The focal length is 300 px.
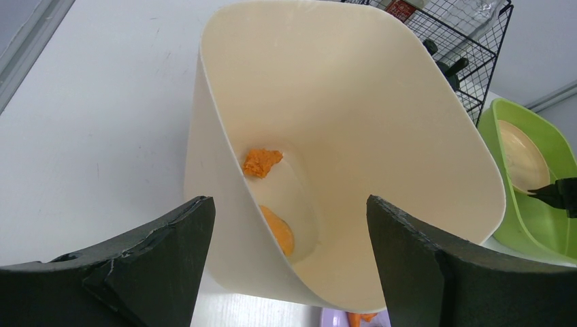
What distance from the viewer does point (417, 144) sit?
1.011 ft

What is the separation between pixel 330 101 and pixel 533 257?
48.9 cm

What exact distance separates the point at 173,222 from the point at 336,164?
1.079ft

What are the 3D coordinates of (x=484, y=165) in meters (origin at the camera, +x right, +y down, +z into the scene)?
(0.167, -0.001, 0.255)

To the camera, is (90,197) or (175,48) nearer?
(90,197)

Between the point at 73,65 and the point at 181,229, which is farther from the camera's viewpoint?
the point at 73,65

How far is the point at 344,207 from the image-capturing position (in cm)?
41.3

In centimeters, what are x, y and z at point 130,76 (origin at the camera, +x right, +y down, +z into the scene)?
(-24.0, -13.2, 43.2)

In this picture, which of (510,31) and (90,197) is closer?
(90,197)

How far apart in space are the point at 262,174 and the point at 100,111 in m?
0.236

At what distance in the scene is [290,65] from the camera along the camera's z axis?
0.324 meters

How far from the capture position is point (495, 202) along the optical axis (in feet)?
0.794

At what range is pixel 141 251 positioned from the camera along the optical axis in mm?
79

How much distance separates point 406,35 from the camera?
289 millimetres

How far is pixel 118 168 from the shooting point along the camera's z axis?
14.78 inches

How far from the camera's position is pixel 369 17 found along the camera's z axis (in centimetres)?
28.7

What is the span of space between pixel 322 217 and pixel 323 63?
0.230 m

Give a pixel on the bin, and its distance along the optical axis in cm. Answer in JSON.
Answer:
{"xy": [381, 136], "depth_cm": 34.5}
